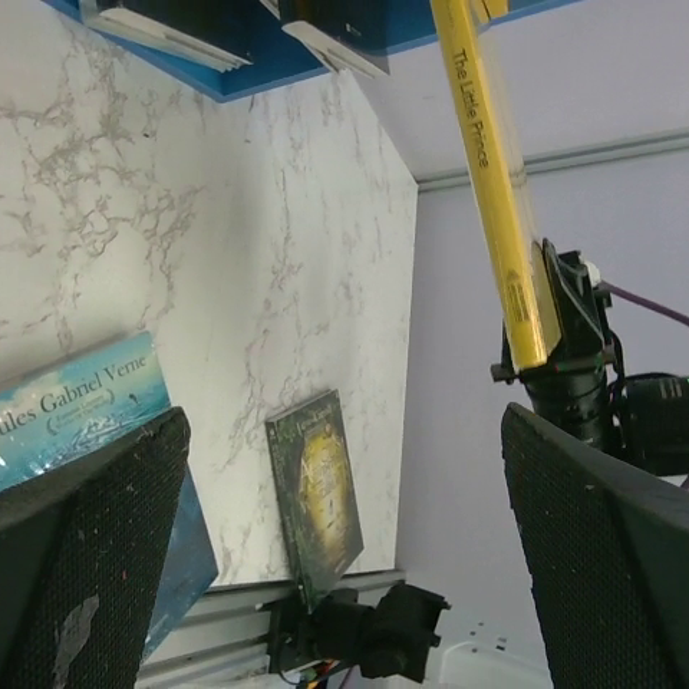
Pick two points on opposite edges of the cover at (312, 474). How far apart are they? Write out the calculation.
Physical size ≈ 21.8 cm
Endpoints: (301, 406), (332, 589)
Size in pixels = √((332 - 301)² + (589 - 406)²) = 186 px
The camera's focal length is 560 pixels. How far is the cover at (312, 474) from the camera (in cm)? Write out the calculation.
Depth = focal length · physical size / size in pixels = 560 · 21.8 / 186 = 65.6 cm
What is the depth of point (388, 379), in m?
0.910
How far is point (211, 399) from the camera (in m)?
0.513
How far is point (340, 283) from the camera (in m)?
0.767
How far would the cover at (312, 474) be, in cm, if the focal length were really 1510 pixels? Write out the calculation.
Depth = focal length · physical size / size in pixels = 1510 · 21.8 / 186 = 177.0 cm
